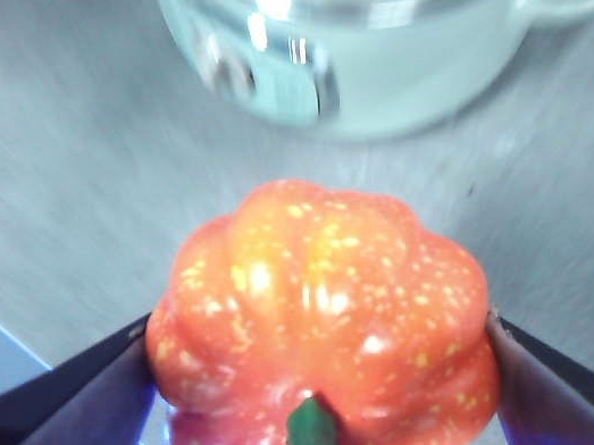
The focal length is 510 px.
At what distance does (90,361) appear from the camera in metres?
0.102

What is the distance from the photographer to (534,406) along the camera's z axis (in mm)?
106

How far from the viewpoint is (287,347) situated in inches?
3.87

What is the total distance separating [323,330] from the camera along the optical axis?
0.096 m

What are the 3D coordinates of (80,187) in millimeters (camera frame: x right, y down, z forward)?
(-150, -24, 364)

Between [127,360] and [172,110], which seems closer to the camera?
[127,360]

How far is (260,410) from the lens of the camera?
4.14 inches

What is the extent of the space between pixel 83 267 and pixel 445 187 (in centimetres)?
25.0

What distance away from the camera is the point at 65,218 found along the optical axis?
0.359m

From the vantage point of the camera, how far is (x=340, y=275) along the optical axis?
9.7 centimetres

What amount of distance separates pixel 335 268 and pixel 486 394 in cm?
4.4

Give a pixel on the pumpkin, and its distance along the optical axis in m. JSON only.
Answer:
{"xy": [320, 344], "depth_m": 0.097}

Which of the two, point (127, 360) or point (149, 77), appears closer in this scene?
point (127, 360)

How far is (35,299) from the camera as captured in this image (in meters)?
0.347

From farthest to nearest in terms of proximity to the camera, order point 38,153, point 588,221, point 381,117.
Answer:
point 38,153, point 588,221, point 381,117

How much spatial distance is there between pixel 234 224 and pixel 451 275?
0.157 feet

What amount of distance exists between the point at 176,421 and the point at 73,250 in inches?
10.70

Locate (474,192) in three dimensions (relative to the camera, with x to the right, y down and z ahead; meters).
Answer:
(0.121, -0.021, 0.345)
